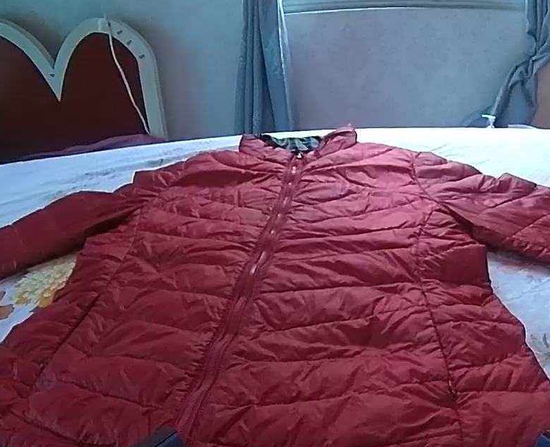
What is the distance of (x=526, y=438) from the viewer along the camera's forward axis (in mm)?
275

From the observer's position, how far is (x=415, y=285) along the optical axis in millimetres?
458

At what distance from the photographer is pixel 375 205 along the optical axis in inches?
23.82

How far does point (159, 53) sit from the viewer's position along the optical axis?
173.7 centimetres

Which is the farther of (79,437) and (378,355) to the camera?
(378,355)

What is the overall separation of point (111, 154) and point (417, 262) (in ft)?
2.223

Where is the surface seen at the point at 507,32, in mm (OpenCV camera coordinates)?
(719, -645, 1530)

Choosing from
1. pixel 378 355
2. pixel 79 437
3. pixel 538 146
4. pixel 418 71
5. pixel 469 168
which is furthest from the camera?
pixel 418 71

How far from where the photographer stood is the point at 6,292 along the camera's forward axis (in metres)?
0.557

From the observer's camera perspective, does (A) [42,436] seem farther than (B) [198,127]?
No

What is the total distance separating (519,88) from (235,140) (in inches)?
41.65

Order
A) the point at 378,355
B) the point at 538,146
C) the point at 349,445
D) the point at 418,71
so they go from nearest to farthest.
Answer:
1. the point at 349,445
2. the point at 378,355
3. the point at 538,146
4. the point at 418,71

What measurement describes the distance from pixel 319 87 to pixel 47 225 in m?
1.230

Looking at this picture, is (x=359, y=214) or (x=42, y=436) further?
(x=359, y=214)

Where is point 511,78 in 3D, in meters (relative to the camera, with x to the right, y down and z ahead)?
(0.717, -0.477, 1.511)

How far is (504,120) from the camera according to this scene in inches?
60.68

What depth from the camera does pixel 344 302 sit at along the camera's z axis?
1.441 ft

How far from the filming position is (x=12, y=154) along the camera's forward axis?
190.3 centimetres

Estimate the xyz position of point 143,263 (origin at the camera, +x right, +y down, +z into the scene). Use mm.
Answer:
(-139, 38, 547)

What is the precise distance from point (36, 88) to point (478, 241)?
5.756ft

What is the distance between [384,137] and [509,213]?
13.45 inches

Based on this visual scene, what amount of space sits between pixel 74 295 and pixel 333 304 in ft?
0.846

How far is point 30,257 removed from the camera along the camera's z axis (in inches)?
23.79
